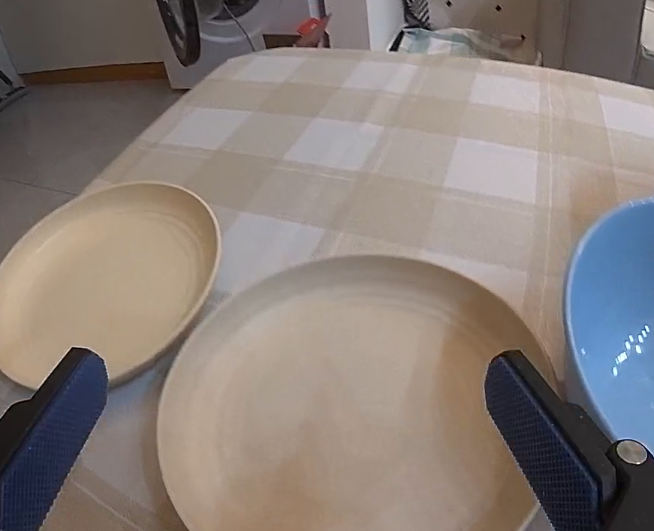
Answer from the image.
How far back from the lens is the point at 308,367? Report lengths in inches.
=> 10.1in
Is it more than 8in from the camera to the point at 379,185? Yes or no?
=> yes
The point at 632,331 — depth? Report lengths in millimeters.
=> 217mm
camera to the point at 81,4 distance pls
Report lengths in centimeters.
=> 147.4cm
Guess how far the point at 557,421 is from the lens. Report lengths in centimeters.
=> 8.0cm
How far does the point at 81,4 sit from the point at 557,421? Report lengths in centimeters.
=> 206.2cm
